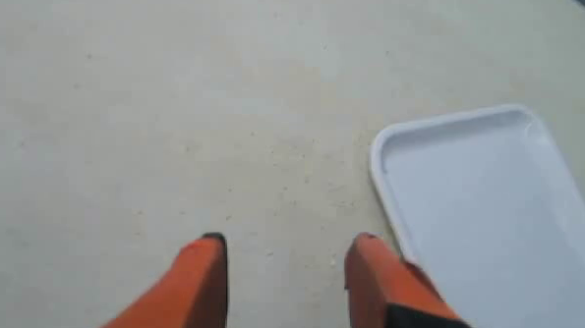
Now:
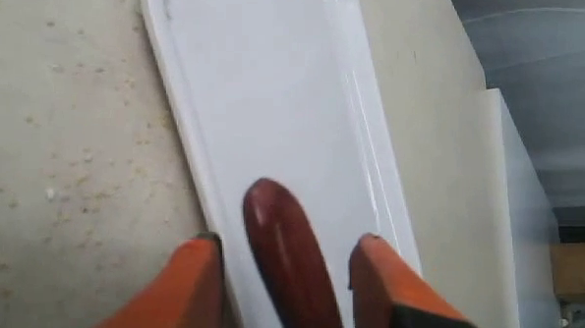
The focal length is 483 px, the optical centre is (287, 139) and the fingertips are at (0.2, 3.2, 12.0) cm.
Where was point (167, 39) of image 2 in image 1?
[384, 184]
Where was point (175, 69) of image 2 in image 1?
[387, 199]
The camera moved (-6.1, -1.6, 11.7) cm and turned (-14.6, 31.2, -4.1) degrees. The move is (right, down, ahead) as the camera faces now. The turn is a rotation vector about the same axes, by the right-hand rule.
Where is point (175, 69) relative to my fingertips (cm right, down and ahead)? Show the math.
In image 1: (387, 199)
Lens distortion: small
With the camera's turn undone = (387, 199) rotated by (14.6, -31.2, 4.1) degrees = (114, 69)
Shift in x = 114 - 175 = -61 px
Pixels from centre = 114 - 287 = -173 px
Depth = (focal length × move right - pixels from centre × move ahead) / shift = (483 × (-6.1) - (-173) × 11.7) / (-61) = (-2946.3 - (-2024.1)) / (-61) = -922.2 / (-61) = 15.1 cm
Right of the camera = (x - centre x) × depth / focal length = (175 - 287) × 15.1 / 483 = -3.5 cm
Down from the camera = (y - centre y) × depth / focal length = (69 - 139) × 15.1 / 483 = -2.2 cm
From the fingertips = (right, down, depth) - fingertips = (-3.5, -2.2, 15.1) - (0.2, 3.2, 12.0) = (-3.7, -5.4, 3.1) cm
Is that point where the fingertips would close? no
